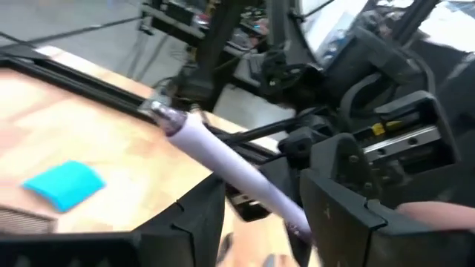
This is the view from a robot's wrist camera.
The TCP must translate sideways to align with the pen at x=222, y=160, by 17mm left.
